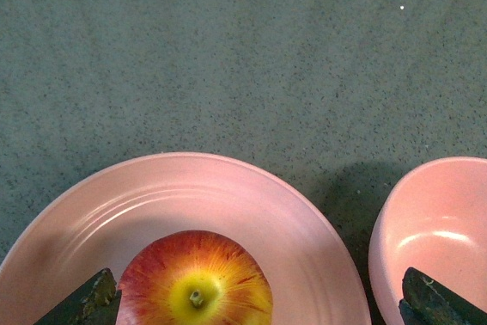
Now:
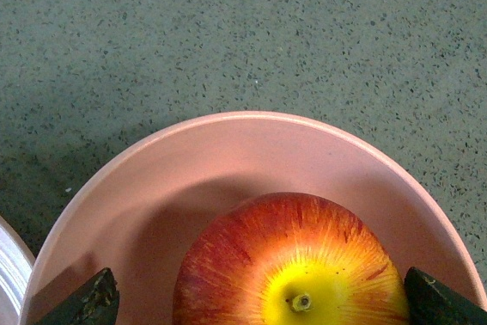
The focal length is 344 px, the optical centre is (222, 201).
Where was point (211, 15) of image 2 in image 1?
[387, 102]
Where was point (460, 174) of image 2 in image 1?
out of view
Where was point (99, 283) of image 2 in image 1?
on the gripper
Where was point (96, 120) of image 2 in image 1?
[323, 159]
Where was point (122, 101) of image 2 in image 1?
[337, 149]
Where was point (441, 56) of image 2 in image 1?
out of view
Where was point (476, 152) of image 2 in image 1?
out of view
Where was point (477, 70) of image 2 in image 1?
out of view
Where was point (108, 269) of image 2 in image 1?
on the gripper
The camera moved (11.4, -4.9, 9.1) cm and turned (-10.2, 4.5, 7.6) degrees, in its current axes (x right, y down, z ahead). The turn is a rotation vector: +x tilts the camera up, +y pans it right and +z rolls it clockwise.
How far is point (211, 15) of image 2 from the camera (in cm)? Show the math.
Same point in image 1: (387, 102)
Lens distortion: small
With the camera's turn undone = (387, 102) rotated by (10.2, -4.5, -7.6) degrees = (347, 15)
Parallax in x = 347 − 211 = 136 px
Pixels from centre = 347 − 222 = 125 px
Depth = (focal length × move right − pixels from centre × move ahead) ÷ parallax = (344 × 11.4 − 125 × 9.1) ÷ 136 = (3921.6 − 1137.5) ÷ 136 = 2784.1 ÷ 136 = 20.5 cm
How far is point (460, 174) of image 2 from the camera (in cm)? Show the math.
Same point in image 1: out of view, so can't triangulate
Depth ≈ 18.4 cm
